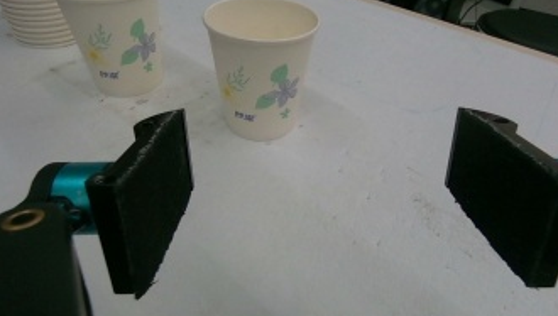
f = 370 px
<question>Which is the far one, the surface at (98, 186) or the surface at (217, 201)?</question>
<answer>The surface at (217, 201) is deeper.</answer>
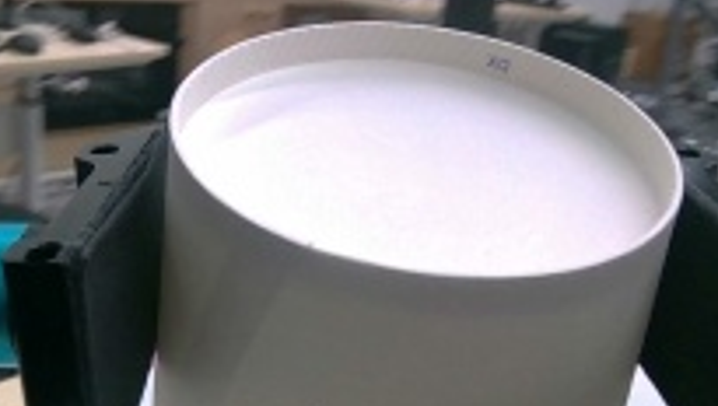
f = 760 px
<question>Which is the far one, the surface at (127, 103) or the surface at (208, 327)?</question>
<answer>The surface at (127, 103) is deeper.</answer>
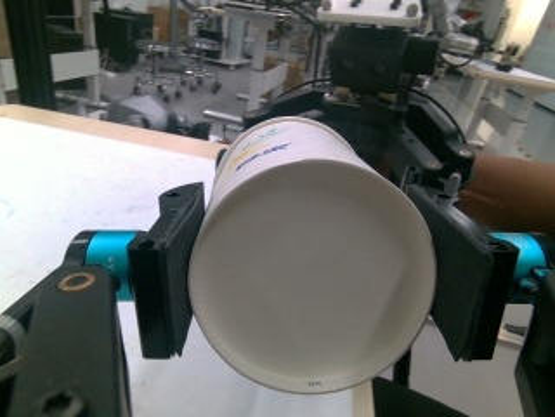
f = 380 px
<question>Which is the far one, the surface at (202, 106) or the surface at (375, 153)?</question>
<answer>The surface at (202, 106) is deeper.</answer>
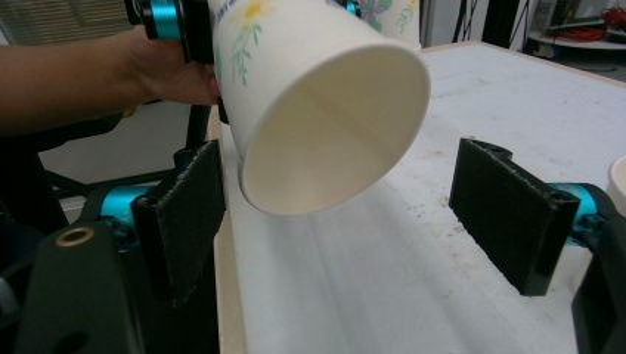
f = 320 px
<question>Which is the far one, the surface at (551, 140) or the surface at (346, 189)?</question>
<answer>The surface at (551, 140) is deeper.</answer>
